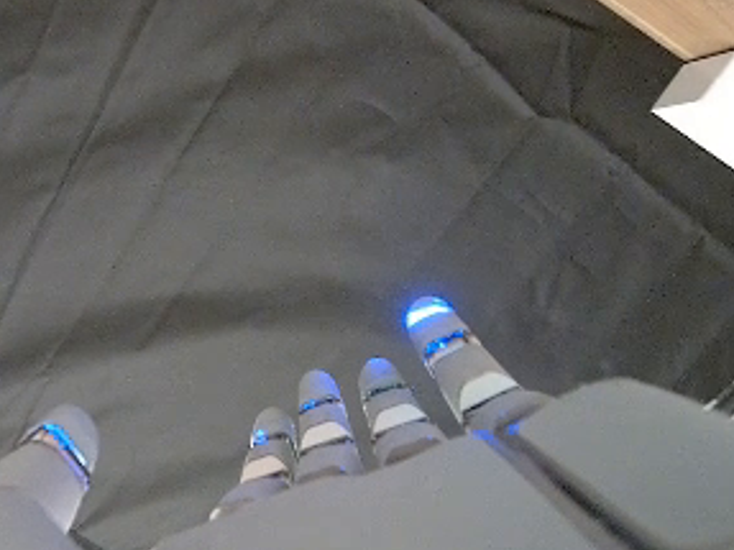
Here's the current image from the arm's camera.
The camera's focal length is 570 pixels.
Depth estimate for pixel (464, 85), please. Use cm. 67.9
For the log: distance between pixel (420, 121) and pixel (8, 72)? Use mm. 464
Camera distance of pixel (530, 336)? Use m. 0.744
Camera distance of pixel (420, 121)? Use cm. 67.8
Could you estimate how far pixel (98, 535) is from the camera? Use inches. 27.7
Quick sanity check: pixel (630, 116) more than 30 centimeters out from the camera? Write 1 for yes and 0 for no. 1
